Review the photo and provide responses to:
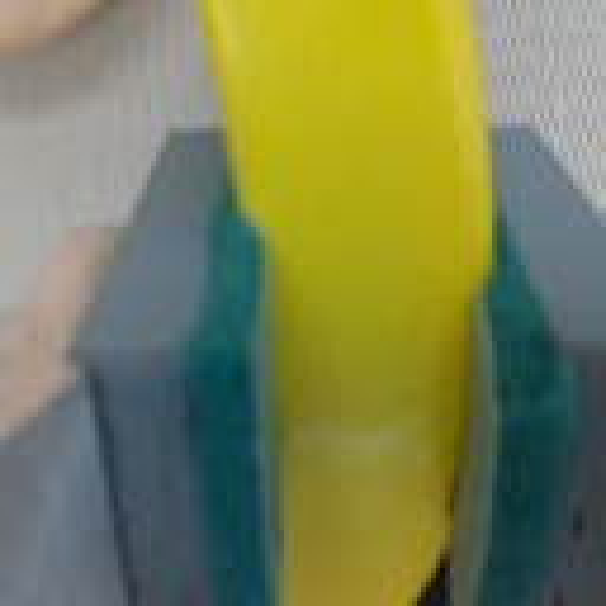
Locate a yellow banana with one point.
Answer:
(357,286)

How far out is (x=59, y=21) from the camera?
0.529 ft

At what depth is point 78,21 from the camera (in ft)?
0.54

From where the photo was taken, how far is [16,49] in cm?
16.8
